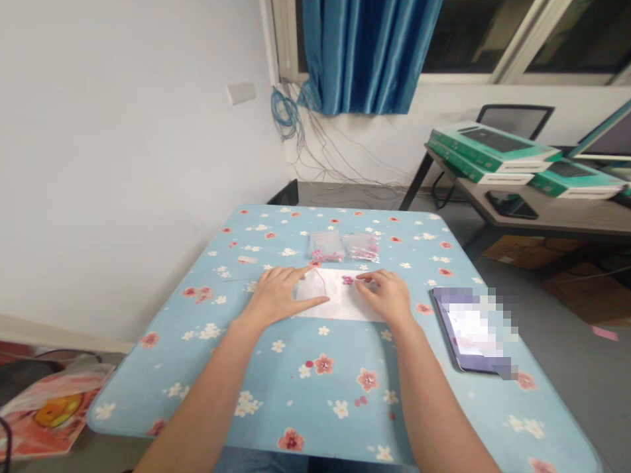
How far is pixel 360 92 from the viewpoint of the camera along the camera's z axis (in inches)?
55.87

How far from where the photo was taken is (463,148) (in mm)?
764

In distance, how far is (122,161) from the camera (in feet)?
1.898

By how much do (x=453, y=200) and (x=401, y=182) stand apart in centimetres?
66.9

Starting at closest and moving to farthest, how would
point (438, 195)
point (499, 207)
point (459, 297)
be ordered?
1. point (459, 297)
2. point (499, 207)
3. point (438, 195)

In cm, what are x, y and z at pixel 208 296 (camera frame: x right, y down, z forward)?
(-20.1, 14.9, 39.4)

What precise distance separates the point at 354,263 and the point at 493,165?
0.600m

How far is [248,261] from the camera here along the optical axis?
466 mm

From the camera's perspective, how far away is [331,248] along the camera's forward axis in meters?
0.469

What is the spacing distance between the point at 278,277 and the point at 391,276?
19.6 cm

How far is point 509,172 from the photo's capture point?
62.5cm

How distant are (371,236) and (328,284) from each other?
19.6 cm

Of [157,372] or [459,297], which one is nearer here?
[157,372]

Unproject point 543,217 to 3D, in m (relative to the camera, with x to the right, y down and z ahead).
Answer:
(0.531, -0.057, 0.496)

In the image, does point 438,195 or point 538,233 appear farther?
point 438,195

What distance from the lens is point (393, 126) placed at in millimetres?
1691

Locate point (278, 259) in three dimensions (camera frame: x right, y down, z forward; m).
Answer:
(-0.082, 0.069, 0.474)

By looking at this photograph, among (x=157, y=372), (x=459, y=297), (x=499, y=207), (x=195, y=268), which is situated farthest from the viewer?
(x=499, y=207)

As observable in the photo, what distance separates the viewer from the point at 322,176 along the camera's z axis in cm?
208.8

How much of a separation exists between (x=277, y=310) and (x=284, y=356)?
9.3cm

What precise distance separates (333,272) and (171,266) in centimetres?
55.5

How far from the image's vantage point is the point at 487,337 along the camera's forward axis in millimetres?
323

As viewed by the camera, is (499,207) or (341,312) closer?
(341,312)
